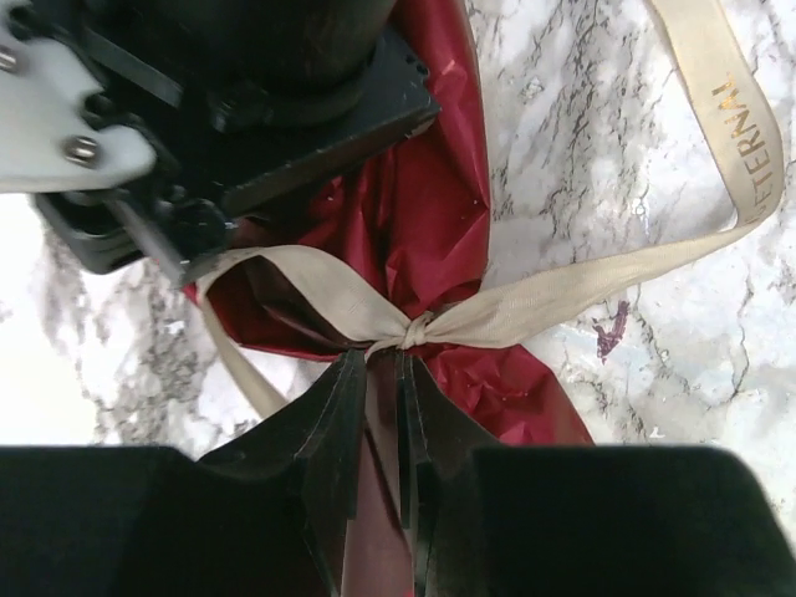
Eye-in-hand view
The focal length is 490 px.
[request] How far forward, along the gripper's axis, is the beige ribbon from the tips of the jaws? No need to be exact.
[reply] 116mm or so.
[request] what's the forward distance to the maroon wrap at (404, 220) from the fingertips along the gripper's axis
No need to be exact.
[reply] Roughly 54mm.
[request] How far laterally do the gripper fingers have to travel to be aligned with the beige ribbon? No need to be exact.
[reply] Roughly 151mm to the right.
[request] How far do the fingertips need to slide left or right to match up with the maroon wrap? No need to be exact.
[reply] It comes to 8mm to the right.
